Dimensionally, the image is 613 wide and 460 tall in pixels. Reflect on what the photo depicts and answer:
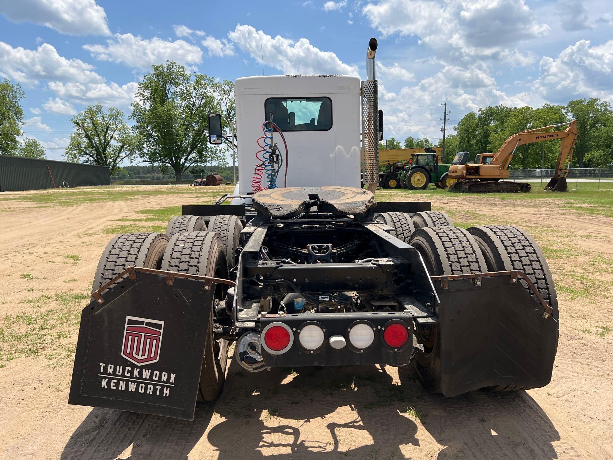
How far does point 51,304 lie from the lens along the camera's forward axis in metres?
5.62

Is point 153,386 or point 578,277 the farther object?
point 578,277

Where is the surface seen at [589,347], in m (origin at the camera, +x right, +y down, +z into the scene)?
(2.77, 1.15, 4.08)

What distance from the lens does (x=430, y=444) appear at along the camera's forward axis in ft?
8.71

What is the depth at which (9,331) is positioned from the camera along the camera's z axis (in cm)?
468

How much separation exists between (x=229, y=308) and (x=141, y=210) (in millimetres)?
18113

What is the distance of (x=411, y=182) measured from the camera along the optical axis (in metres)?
29.8

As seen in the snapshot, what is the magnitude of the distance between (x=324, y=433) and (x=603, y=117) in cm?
8855

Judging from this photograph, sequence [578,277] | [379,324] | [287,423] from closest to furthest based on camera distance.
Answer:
[379,324] < [287,423] < [578,277]

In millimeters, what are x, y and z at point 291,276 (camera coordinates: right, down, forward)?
(-109, 337, 3006)

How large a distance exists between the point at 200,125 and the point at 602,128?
6590 cm

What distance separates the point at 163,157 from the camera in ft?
211

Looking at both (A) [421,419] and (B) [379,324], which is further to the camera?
(A) [421,419]

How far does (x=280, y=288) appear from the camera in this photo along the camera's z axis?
3.09m

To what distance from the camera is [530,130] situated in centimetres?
2469

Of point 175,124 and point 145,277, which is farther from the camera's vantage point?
point 175,124

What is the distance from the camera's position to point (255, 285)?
308 cm

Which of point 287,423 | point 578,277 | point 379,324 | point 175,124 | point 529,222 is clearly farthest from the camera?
point 175,124

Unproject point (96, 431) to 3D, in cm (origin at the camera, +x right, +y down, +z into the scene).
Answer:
(-144, 138, 285)

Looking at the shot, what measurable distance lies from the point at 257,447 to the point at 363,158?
404cm

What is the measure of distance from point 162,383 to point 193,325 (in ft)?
1.26

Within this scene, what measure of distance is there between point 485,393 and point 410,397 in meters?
0.59

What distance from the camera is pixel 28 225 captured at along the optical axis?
46.5 ft
